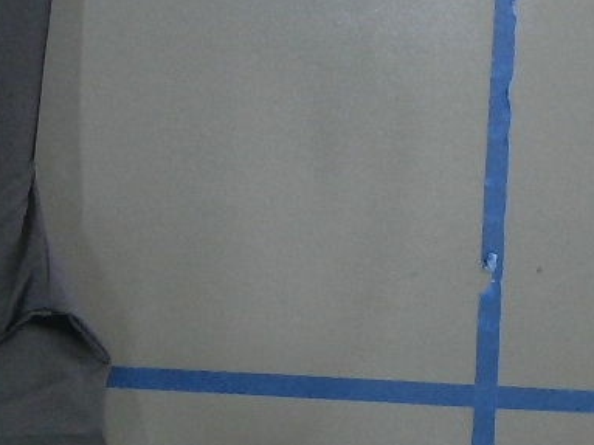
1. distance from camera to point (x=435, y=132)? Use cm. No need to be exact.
32 centimetres from the camera.
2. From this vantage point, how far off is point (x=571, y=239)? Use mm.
320 millimetres or so.
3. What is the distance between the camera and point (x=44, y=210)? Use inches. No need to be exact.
Estimated at 12 inches.
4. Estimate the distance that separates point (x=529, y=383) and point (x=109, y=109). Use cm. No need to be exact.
It's about 22 centimetres.
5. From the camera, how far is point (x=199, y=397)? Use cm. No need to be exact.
32 centimetres from the camera.
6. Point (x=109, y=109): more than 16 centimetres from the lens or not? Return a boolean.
True
